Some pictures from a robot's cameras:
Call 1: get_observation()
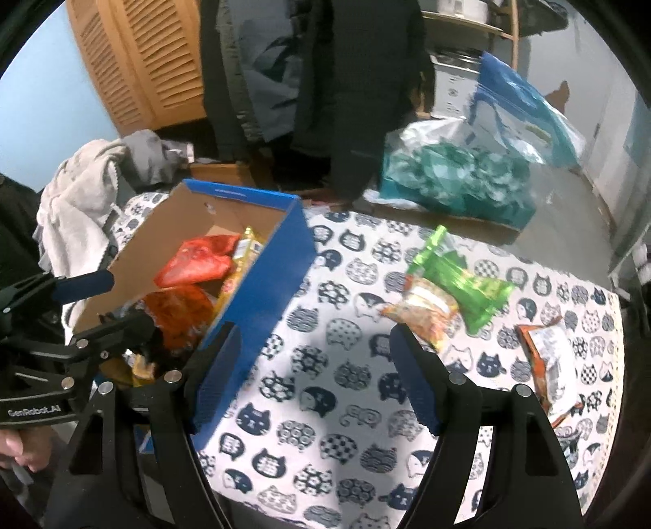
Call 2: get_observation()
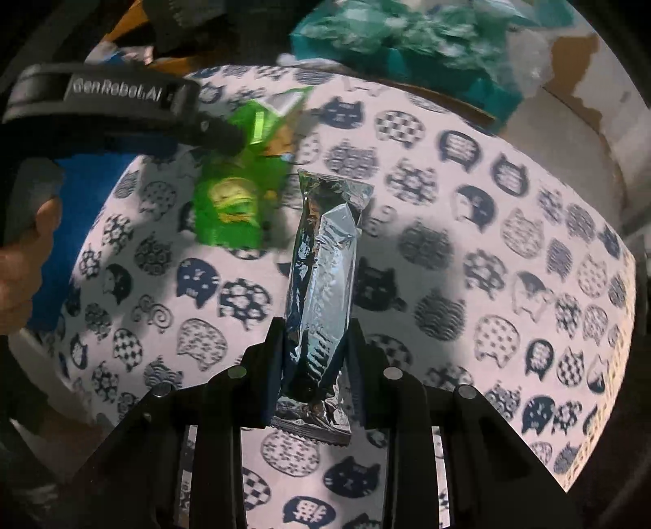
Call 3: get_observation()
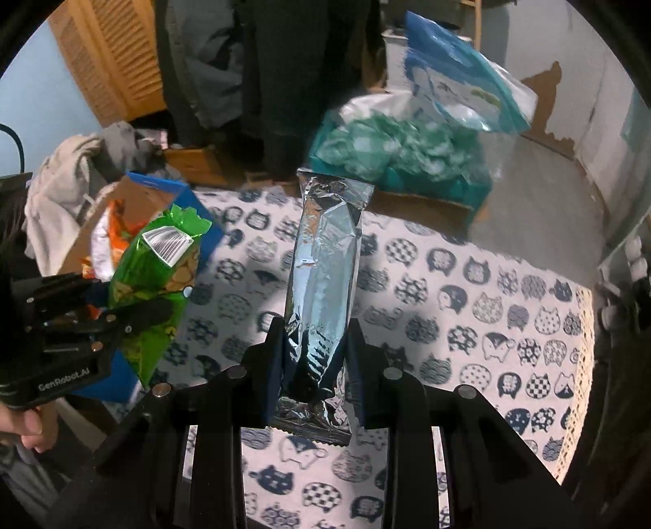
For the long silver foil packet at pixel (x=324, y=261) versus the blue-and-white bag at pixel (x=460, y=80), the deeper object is the blue-and-white bag.
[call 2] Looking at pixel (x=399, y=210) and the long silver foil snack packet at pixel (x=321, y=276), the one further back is pixel (x=399, y=210).
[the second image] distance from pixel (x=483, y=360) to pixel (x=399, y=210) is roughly 129 millimeters
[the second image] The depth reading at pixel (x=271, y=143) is 154 millimeters.
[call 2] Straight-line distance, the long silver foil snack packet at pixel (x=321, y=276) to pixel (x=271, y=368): 48 millimeters.
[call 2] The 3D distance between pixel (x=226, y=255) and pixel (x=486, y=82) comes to 376 millimeters.
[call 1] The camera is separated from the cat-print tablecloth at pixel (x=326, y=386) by 259 millimeters.
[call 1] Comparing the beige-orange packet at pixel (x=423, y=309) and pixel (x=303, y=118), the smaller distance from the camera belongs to the beige-orange packet at pixel (x=423, y=309).
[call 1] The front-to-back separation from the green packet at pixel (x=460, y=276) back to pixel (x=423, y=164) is 132 millimeters.
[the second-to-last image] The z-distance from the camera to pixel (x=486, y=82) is 207 millimeters.
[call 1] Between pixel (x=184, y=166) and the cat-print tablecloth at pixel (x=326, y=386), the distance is 985 millimeters.
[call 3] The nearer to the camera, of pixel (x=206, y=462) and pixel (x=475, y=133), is pixel (x=206, y=462).
